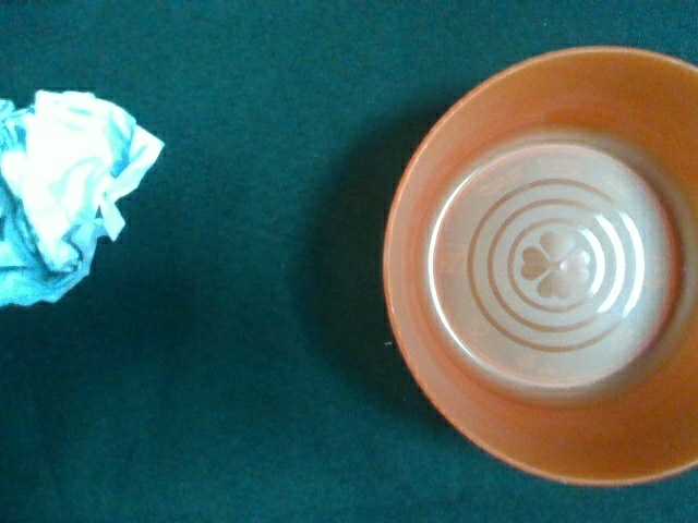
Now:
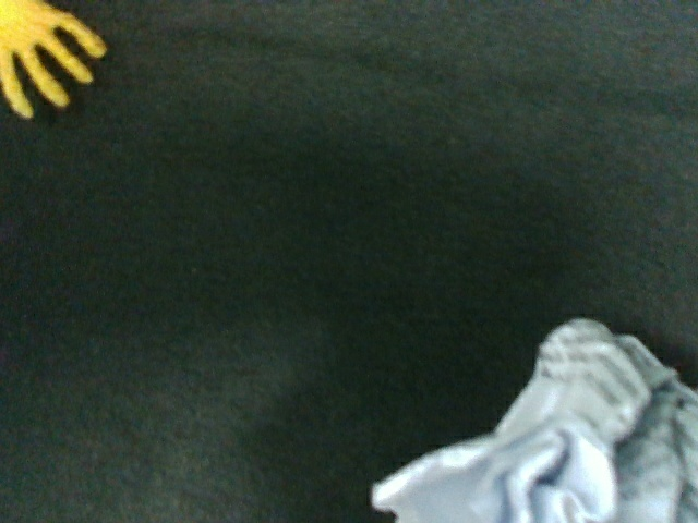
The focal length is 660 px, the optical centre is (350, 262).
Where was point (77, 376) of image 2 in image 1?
out of view
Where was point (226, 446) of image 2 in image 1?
out of view
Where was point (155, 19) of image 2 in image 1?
out of view
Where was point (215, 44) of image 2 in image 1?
out of view
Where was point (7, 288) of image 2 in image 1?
out of view
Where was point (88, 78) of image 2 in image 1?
out of view
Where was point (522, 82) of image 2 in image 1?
out of view
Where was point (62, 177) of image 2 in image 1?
out of view
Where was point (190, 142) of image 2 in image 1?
out of view
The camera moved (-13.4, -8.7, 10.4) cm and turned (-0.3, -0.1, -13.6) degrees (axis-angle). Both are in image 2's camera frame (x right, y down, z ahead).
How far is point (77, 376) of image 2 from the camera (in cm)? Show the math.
Match in image 1: out of view, so can't triangulate
Depth: about 13.1 cm
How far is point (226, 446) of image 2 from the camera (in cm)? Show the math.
Match in image 1: out of view, so can't triangulate
Depth: about 13.0 cm
